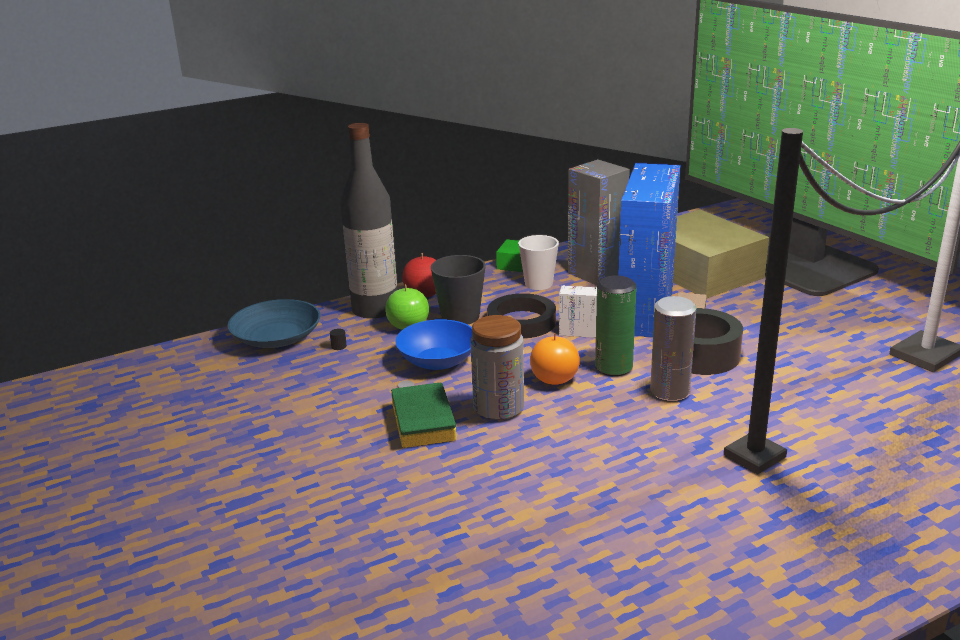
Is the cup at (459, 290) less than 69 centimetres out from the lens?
No
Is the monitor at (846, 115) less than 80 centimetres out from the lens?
No
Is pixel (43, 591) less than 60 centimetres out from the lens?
No
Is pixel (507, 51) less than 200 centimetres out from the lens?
No
